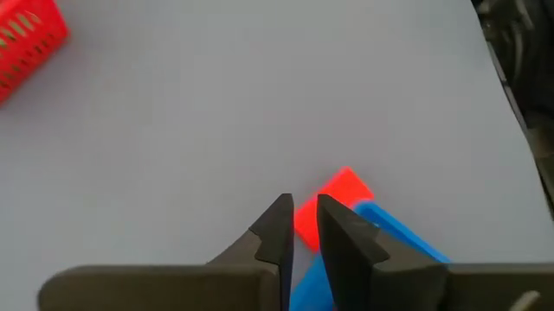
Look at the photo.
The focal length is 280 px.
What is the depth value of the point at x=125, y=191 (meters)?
0.202 meters
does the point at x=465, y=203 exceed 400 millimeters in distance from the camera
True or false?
false
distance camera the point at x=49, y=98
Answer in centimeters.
21.8 centimeters
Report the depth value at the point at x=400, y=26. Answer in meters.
0.279 meters
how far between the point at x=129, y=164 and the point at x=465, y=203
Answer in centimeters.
26.8 centimeters
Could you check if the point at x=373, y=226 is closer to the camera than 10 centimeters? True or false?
true
